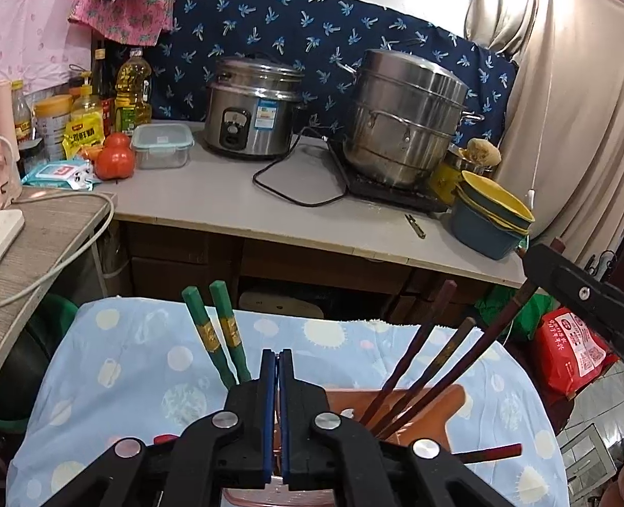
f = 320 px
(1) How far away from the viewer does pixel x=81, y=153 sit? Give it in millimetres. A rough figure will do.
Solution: 555 millimetres
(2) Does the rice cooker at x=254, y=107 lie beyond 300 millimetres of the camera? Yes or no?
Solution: yes
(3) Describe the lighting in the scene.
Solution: Bright indoor lighting
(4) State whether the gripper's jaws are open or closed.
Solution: Closed, or nearly so
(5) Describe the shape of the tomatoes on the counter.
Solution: Round
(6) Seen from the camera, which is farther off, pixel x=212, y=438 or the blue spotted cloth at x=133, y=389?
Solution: the blue spotted cloth at x=133, y=389
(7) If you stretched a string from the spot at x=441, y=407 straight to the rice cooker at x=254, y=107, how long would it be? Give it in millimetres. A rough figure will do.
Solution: 709 millimetres
